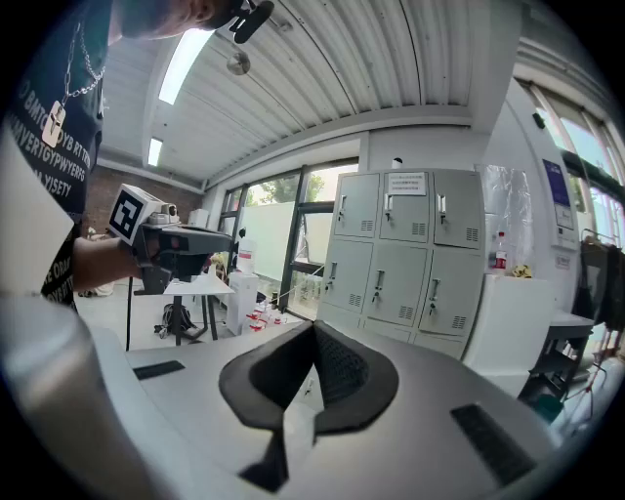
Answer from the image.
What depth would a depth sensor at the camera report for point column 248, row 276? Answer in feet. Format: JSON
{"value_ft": 5.9}

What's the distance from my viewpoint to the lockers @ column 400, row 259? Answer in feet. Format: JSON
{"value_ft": 2.4}

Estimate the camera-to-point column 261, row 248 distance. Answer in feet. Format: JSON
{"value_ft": 8.3}

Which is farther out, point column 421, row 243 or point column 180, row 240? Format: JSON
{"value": "point column 421, row 243"}

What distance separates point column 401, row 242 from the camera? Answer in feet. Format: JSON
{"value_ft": 2.4}

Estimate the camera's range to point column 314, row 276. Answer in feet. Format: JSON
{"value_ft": 6.5}

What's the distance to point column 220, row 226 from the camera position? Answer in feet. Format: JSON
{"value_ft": 11.4}

